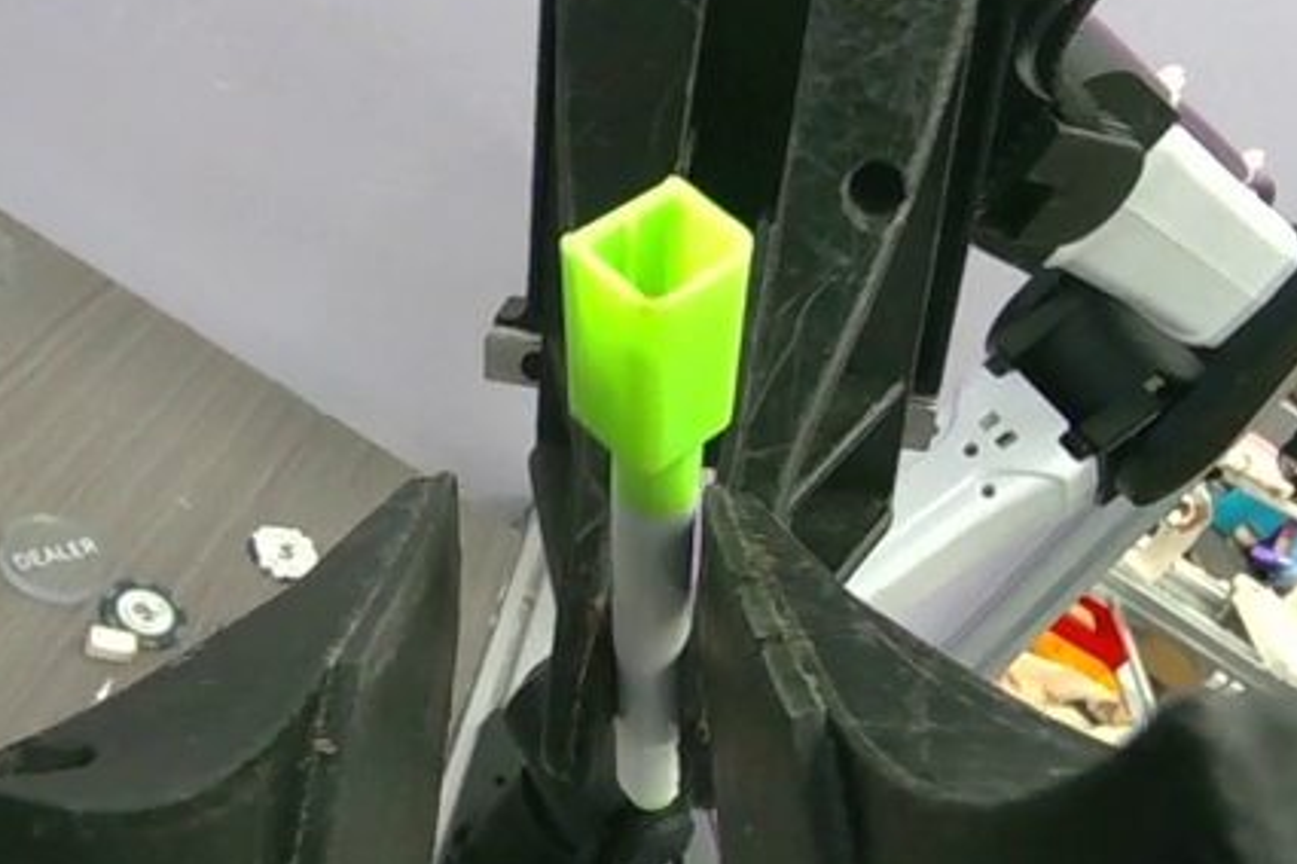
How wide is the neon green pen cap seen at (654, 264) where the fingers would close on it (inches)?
0.6 inches
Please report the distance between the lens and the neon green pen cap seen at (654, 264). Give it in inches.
4.8 inches
